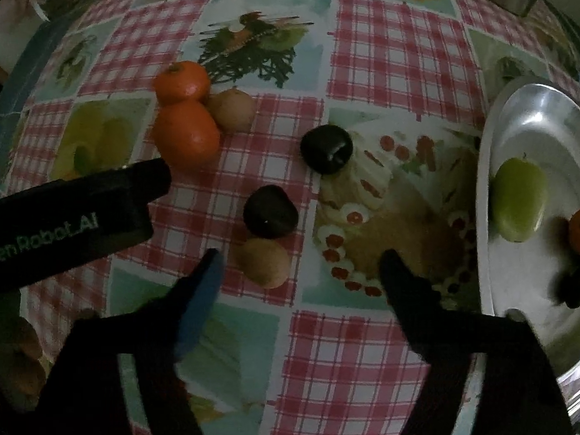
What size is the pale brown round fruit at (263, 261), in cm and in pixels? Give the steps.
Physical size ≈ 2.7 cm
Edges: (247, 240), (282, 284)
Size in pixels = √((282 - 247)² + (284 - 240)²) = 56 px
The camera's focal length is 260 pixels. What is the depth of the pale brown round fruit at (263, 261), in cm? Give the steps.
Depth = focal length × physical size / size in pixels = 260 × 2.7 / 56 = 12.5 cm
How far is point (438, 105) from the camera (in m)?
0.152
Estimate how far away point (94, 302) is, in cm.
12.7
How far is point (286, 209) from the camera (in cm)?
12.3
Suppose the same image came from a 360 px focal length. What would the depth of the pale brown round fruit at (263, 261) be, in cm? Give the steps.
Depth = focal length × physical size / size in pixels = 360 × 2.7 / 56 = 17.4 cm
